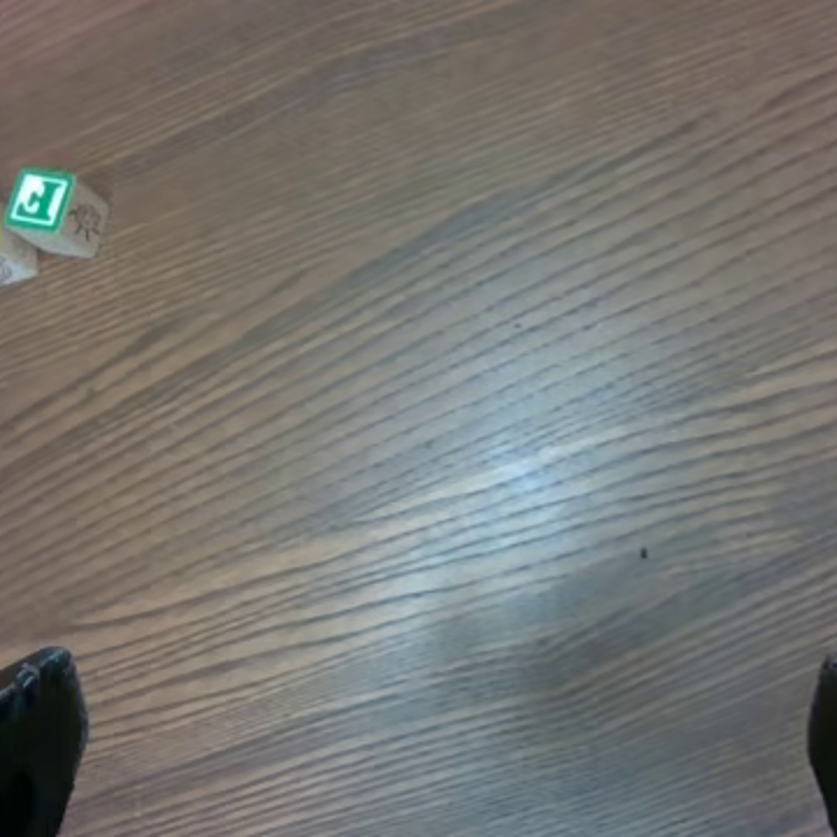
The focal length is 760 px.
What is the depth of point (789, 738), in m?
0.290
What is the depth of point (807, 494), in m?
0.307
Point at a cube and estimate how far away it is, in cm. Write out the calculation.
Position in the image: (59, 210)
Edge pixels: (47, 248), (69, 173)
Size in the image = √((69 - 47)² + (248 - 173)²) = 78 px
Actual size ≈ 3.8 cm
Distance from the camera = focal length × actual size / size in the image = 760 × 3.8 / 78 = 37.0 cm
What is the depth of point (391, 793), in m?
0.306
